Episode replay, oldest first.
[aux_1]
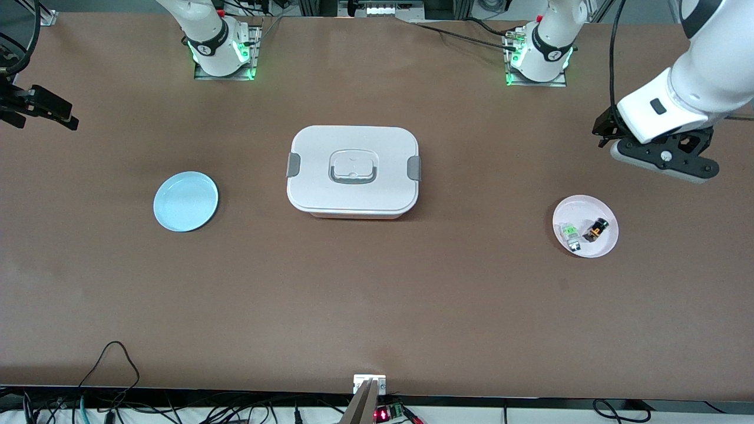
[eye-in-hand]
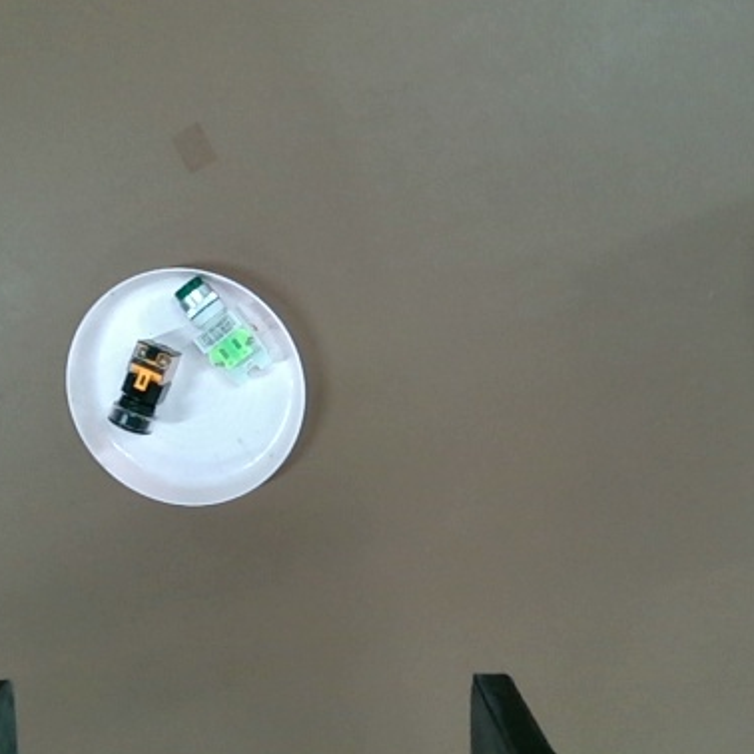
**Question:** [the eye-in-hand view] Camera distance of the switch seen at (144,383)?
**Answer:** About 56.8 cm.

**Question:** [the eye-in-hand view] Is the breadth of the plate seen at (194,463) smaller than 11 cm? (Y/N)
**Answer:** N

